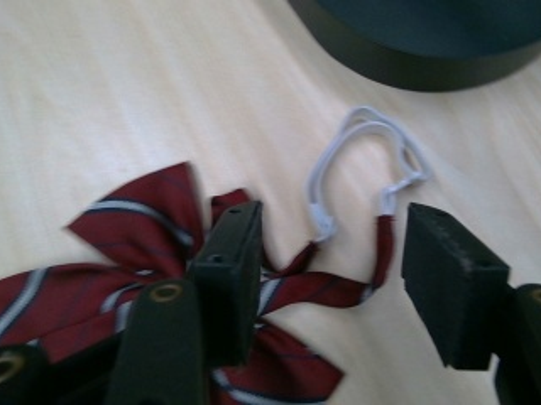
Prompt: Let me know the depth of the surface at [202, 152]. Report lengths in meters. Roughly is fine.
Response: 0.18 m

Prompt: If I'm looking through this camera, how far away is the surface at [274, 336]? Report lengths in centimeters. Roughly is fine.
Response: 16 cm

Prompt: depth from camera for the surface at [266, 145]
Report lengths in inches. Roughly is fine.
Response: 7 in

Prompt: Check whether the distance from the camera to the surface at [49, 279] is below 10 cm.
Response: no

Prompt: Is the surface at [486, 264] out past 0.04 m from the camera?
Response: yes

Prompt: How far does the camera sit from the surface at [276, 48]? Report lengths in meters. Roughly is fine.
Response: 0.19 m

